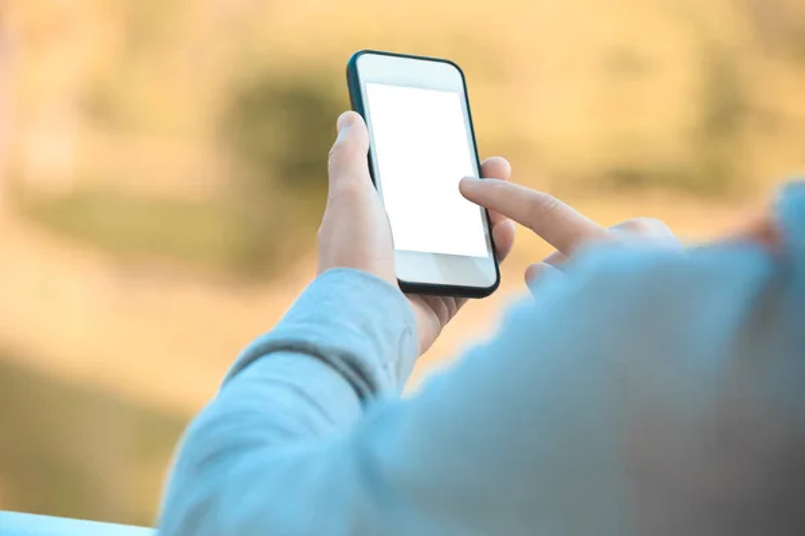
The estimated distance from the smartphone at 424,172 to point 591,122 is 38 cm.
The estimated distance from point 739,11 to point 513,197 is 46 cm.
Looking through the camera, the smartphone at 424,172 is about 74 cm away.
